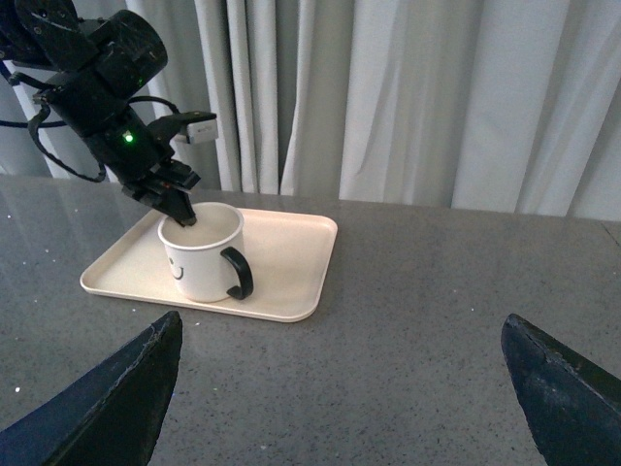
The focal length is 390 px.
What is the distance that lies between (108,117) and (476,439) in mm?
411

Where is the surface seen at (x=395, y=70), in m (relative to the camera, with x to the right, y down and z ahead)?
(0.114, -0.225, 0.518)

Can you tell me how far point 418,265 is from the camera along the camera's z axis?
1.702ft

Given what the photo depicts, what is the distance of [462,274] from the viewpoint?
1.643 ft

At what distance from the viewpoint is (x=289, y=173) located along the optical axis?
671 millimetres

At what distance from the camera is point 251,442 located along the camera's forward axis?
0.315 m

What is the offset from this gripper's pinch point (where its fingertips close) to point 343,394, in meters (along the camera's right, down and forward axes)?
(0.021, 0.121, 0.251)

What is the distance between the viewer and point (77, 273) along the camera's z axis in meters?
0.513

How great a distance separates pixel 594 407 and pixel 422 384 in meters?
0.311

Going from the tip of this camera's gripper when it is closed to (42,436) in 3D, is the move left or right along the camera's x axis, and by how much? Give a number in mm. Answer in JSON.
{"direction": "left", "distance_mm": 50}

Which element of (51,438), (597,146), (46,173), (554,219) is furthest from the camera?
(46,173)

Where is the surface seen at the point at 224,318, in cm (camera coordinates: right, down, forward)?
(-9.8, 9.2, 43.7)

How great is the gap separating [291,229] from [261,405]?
0.305 m

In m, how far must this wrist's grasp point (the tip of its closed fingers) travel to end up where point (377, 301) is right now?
0.369

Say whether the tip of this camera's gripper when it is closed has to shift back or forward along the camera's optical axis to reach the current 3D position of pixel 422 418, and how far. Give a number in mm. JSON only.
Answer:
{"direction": "forward", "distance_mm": 229}

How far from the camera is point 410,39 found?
50.1 cm

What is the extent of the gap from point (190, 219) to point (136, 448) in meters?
0.396

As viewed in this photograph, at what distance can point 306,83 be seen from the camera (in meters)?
0.567

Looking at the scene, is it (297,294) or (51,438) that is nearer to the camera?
(51,438)

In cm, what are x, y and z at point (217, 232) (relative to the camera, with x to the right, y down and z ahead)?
(-11.7, -0.6, 48.6)

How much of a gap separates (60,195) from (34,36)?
20.55 inches

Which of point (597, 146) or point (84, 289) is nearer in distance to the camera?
point (84, 289)

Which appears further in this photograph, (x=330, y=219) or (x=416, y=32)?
(x=330, y=219)

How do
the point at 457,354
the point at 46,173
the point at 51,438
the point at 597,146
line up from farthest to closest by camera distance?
the point at 46,173, the point at 597,146, the point at 457,354, the point at 51,438

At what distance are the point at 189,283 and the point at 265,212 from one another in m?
0.218

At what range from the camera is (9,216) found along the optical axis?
0.656 metres

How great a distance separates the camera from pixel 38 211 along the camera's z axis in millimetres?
668
